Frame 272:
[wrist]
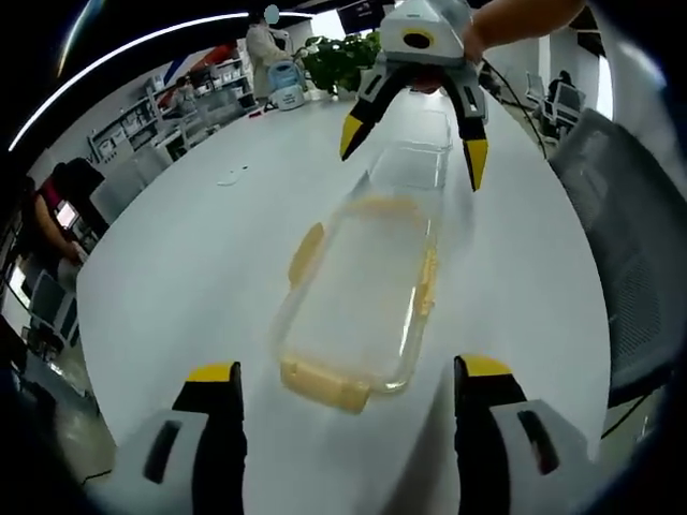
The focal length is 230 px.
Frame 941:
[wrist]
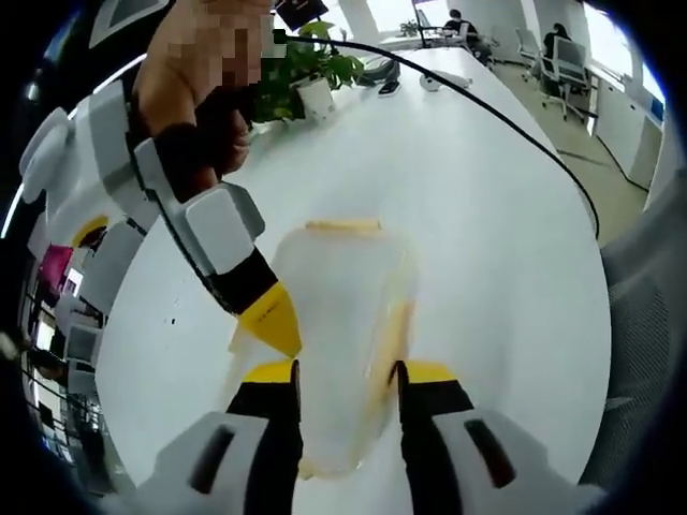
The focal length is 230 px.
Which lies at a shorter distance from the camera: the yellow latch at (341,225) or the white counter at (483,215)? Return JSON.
{"value": "white counter"}
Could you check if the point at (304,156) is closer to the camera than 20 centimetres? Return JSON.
{"value": false}
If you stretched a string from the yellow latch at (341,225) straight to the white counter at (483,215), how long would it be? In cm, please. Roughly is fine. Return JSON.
{"value_cm": 17}
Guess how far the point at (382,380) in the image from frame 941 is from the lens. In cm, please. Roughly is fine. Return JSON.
{"value_cm": 17}
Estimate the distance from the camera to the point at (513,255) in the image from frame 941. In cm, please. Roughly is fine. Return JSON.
{"value_cm": 18}
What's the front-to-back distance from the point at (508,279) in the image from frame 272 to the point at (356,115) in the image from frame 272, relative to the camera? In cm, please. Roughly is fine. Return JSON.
{"value_cm": 3}
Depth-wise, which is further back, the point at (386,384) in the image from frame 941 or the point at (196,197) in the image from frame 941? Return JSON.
{"value": "point at (386,384) in the image from frame 941"}
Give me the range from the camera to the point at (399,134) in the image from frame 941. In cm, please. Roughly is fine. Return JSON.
{"value_cm": 36}
